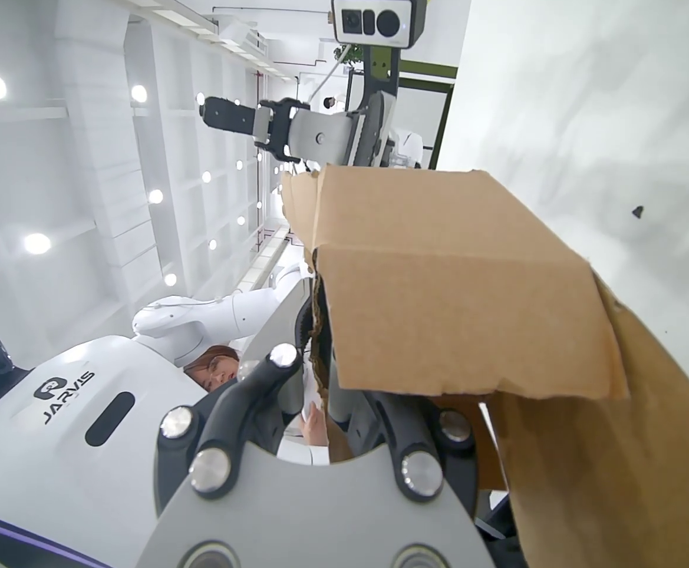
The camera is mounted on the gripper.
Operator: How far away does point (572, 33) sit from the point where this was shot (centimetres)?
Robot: Approximately 23.1 centimetres.
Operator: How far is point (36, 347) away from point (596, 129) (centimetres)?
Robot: Around 485.3 centimetres.
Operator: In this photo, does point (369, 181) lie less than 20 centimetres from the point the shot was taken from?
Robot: Yes
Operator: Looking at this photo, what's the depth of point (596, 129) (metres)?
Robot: 0.211 metres from the camera.
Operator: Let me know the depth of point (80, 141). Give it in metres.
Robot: Roughly 3.034 metres.
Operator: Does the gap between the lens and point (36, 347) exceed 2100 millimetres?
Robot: Yes
